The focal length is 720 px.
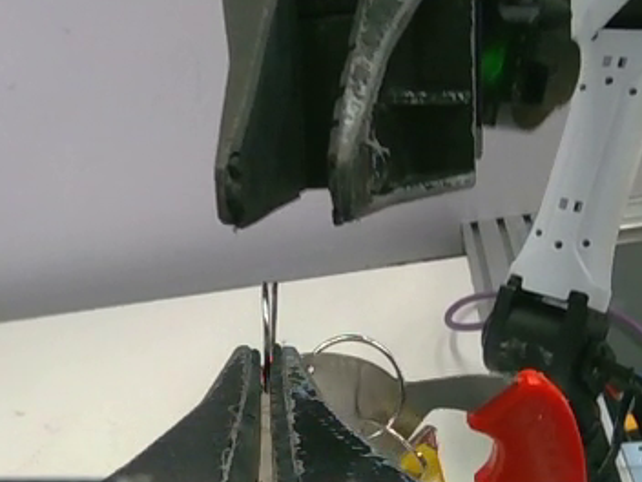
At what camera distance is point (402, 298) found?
0.773m

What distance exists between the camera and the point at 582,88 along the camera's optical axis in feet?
1.678

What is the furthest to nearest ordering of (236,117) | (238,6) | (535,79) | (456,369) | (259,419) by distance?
(456,369) > (535,79) > (238,6) > (236,117) > (259,419)

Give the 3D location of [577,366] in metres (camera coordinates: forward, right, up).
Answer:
(0.504, 0.177, -0.087)

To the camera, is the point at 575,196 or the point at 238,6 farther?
the point at 575,196

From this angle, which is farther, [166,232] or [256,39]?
[166,232]

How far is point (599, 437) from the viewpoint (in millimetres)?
570

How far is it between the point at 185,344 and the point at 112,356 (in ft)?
0.292

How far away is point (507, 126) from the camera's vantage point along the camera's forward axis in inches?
13.30

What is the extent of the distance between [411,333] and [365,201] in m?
0.596

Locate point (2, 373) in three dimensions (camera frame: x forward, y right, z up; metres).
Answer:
(0.817, -0.378, -0.157)

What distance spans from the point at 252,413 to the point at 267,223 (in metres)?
0.763

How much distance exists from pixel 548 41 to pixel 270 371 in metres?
0.244

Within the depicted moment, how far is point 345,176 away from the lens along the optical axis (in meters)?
0.137

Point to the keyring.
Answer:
(267,314)

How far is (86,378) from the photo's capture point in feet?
2.555

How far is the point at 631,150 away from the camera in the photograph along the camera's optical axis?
1.661ft

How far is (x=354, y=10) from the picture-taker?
20.9cm
